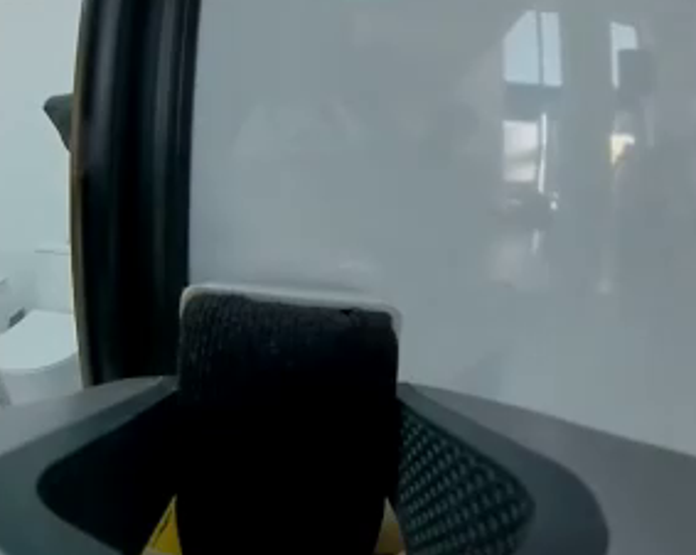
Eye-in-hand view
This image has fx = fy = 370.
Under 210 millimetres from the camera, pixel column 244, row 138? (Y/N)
Y
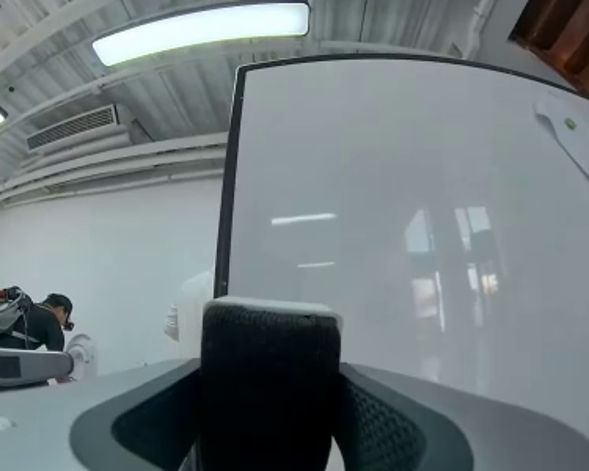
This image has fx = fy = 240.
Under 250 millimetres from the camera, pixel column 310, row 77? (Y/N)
N
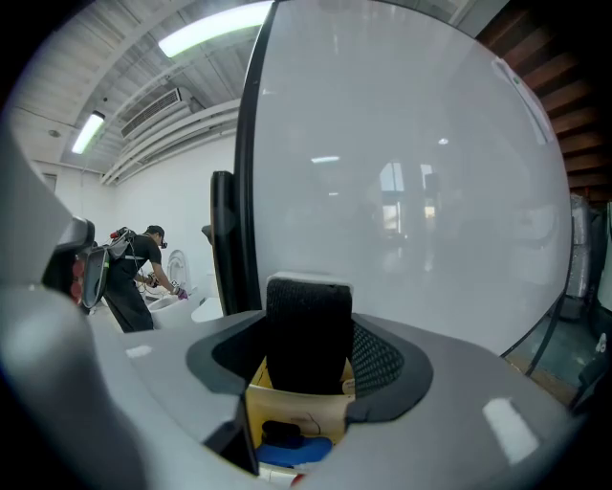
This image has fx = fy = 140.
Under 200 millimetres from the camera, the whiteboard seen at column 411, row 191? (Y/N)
Y
